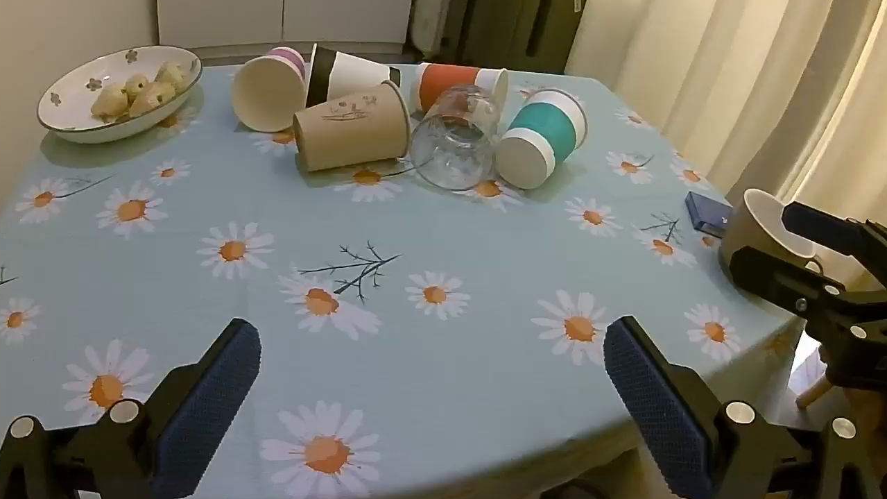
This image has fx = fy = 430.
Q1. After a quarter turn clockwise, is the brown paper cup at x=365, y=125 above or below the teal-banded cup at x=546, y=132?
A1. above

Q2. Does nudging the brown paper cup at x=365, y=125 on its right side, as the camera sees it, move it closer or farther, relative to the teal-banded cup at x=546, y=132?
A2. farther

